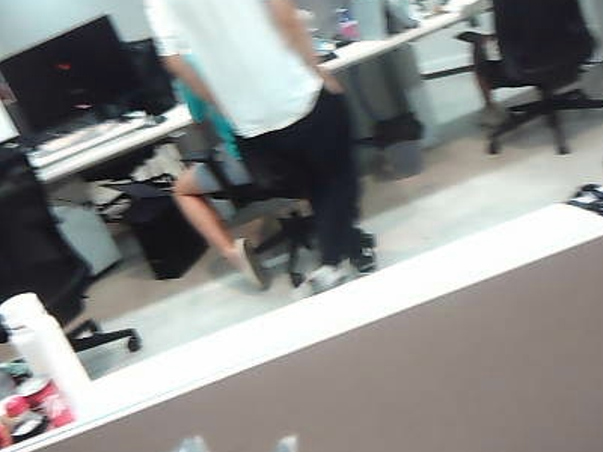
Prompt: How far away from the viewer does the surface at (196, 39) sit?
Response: 85.8 in

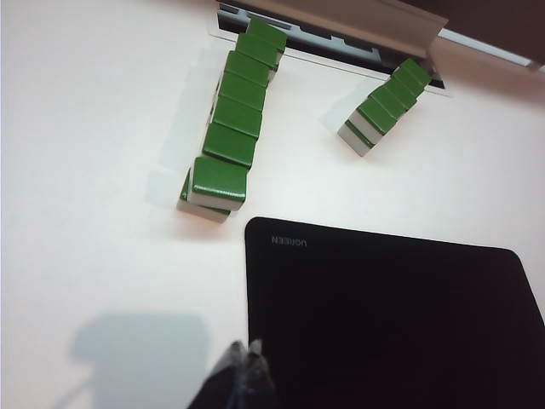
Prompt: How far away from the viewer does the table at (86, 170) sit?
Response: 12.3 in

